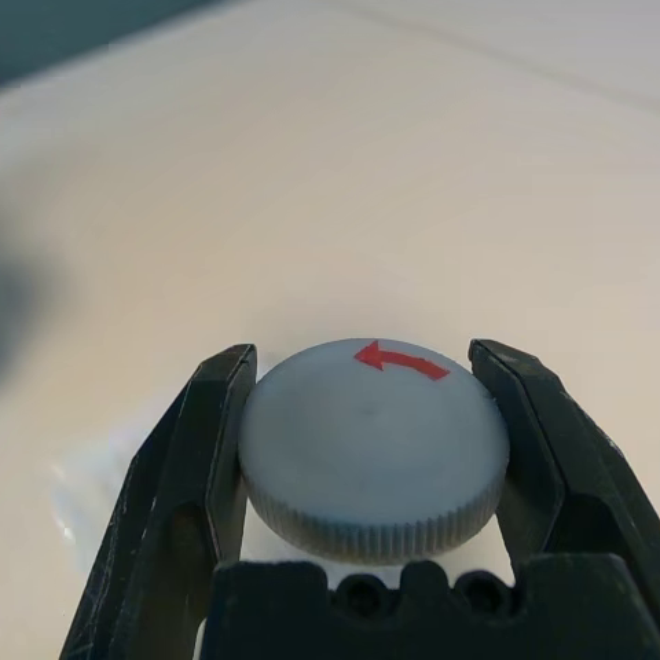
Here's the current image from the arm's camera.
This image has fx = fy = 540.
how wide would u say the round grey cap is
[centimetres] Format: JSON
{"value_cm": 4.8}

